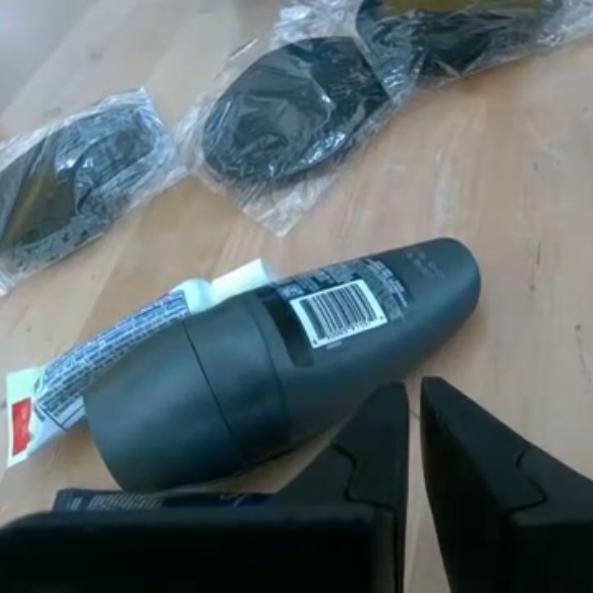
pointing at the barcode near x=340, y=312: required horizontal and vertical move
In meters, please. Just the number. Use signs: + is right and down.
-0.015, -0.004
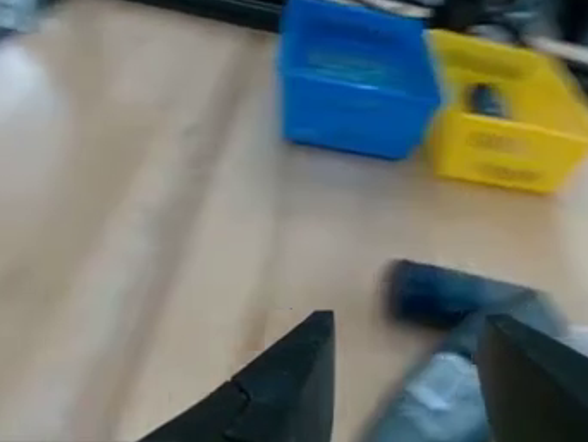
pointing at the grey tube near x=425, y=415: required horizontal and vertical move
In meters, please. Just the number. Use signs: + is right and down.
0.017, 0.085
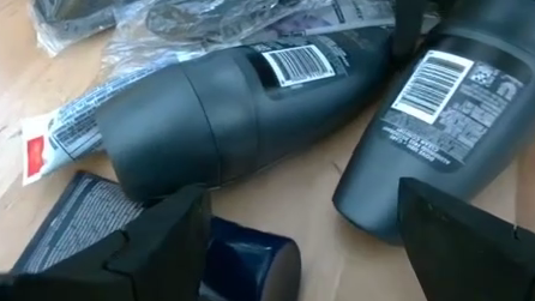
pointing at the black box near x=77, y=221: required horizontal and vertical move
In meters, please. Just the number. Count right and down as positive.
-0.077, 0.023
